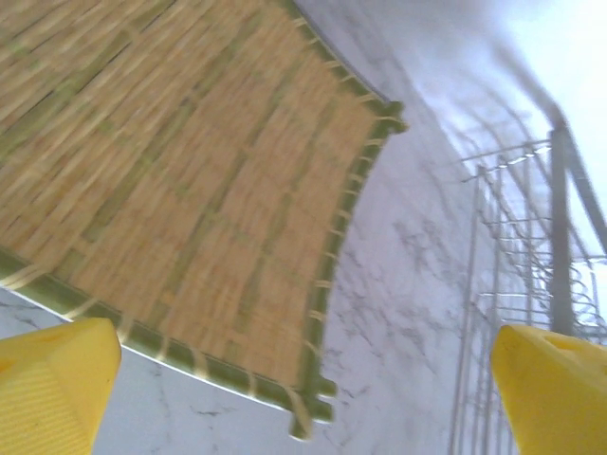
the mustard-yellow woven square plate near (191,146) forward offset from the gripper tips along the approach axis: 10.3 cm
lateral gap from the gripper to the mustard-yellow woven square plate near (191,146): Left: 5.6 cm
